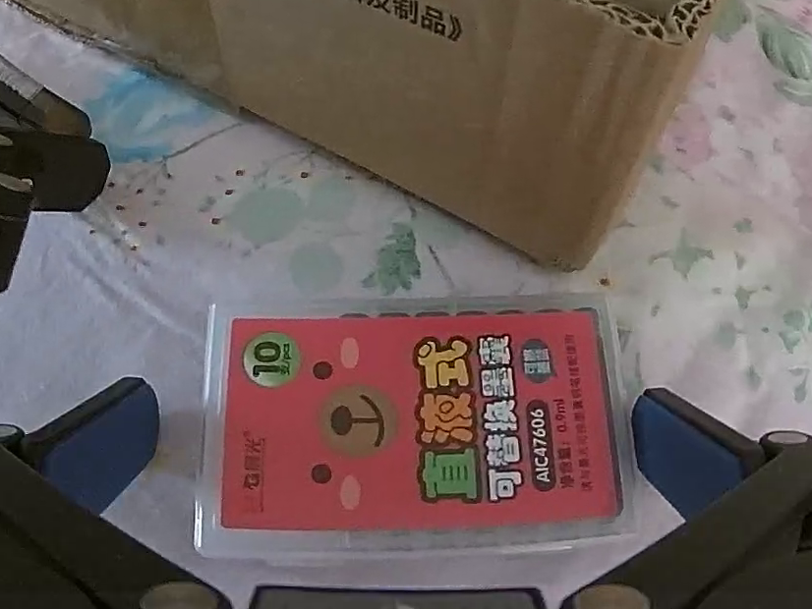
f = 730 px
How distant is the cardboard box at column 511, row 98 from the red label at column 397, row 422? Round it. 6 centimeters.
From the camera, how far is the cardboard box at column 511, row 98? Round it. 13 centimeters.
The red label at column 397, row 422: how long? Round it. 8 centimeters.
